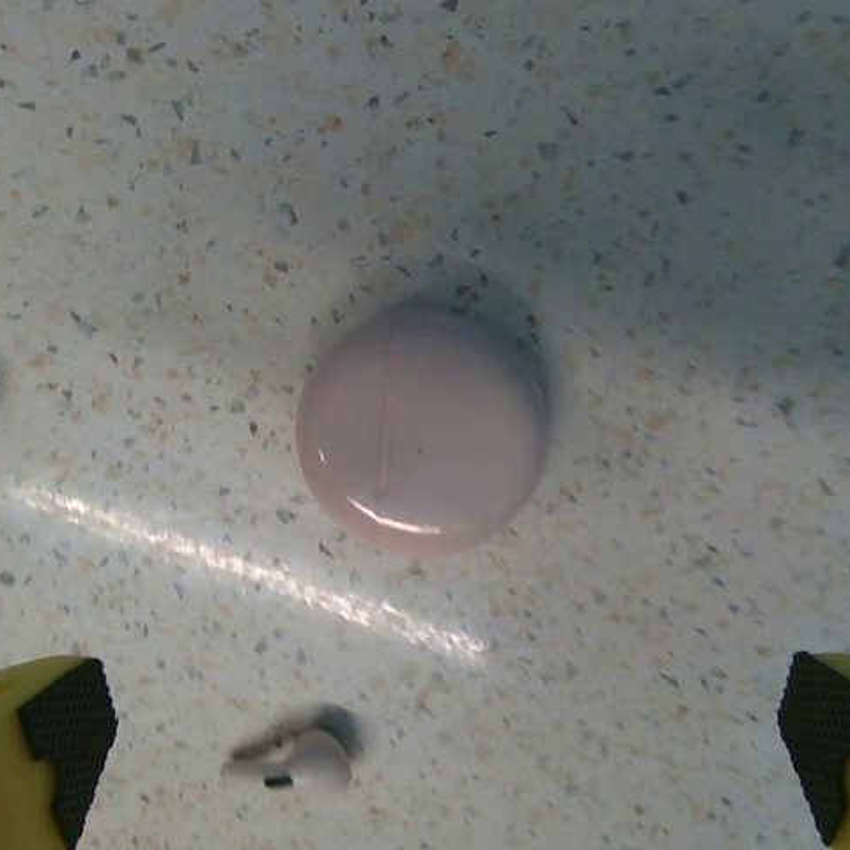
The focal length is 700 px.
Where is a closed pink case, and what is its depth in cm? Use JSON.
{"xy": [424, 431], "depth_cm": 13.7}
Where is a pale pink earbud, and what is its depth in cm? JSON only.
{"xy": [293, 764], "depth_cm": 16.1}
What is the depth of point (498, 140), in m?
0.135
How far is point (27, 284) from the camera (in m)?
0.146
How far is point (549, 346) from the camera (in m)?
0.144
